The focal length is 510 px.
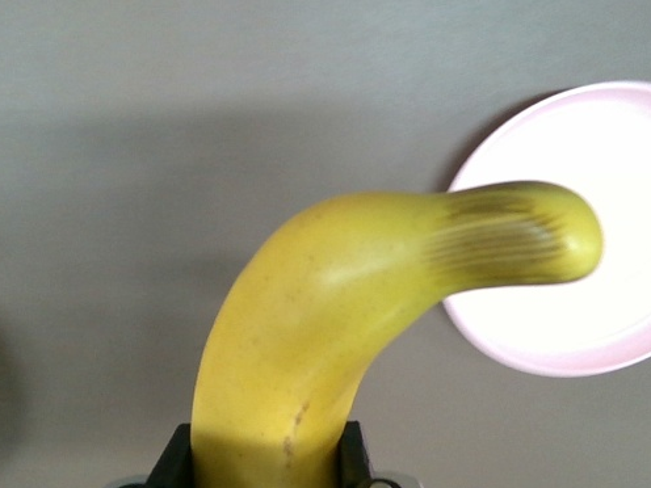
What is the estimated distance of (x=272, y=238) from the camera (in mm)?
124

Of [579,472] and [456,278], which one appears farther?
[579,472]

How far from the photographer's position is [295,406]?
0.118 metres

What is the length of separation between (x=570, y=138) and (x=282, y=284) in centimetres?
28.1

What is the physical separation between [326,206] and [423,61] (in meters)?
0.240

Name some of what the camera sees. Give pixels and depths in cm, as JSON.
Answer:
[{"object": "banana", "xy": [324, 315], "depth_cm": 11.0}]

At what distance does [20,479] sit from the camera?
0.436 m

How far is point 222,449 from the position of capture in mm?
124

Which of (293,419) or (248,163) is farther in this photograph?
(248,163)

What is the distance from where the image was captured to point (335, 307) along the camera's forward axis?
110 mm

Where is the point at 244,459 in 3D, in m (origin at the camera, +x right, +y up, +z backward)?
(-0.020, -0.053, -0.122)

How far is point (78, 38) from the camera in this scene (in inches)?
12.86

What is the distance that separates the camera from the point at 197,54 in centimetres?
32.8

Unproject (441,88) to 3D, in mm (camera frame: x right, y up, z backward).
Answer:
(74, 99, -331)

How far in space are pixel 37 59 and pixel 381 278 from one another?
328 millimetres

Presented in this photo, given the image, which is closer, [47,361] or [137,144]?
[137,144]

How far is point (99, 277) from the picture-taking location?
0.376 m

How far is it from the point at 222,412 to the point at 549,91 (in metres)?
0.300
